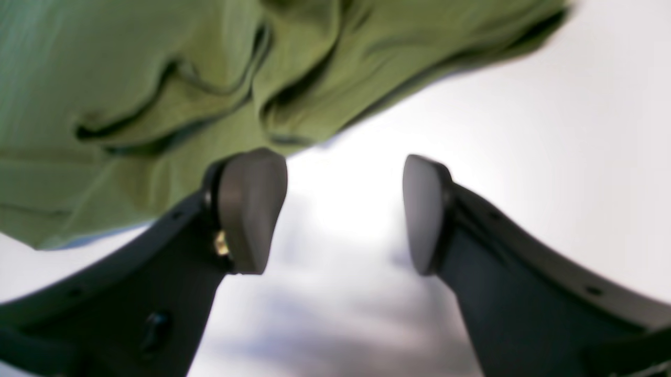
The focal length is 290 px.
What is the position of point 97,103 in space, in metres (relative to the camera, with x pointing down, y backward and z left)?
(-0.071, -0.236, 0.198)

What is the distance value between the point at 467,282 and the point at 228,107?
0.640ft

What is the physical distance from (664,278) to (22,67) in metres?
0.507

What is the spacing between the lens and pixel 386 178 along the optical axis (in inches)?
7.30

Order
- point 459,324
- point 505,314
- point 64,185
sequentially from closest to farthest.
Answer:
1. point 505,314
2. point 459,324
3. point 64,185

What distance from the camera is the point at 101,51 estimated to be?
0.806ft

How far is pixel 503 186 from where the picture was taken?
0.556ft

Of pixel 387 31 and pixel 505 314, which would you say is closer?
pixel 505 314

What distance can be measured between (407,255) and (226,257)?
0.390ft

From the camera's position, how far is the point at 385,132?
190mm

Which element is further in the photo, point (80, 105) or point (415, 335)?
point (80, 105)

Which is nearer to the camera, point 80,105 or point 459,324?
point 459,324

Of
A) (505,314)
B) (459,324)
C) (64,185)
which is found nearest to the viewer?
(505,314)

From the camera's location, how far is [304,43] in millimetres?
200

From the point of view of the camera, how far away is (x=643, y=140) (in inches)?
6.20

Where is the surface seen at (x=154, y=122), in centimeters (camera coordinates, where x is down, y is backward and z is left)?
(-5.1, -21.8, 13.8)

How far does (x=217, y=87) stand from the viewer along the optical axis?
21.3cm

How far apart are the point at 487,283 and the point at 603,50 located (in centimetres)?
18.9

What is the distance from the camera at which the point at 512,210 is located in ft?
0.547

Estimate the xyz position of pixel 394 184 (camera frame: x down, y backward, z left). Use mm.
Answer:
(-3, -184, -37)

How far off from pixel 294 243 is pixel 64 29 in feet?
0.964

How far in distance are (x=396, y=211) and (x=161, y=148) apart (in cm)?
18.3

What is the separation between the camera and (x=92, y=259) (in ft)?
0.743
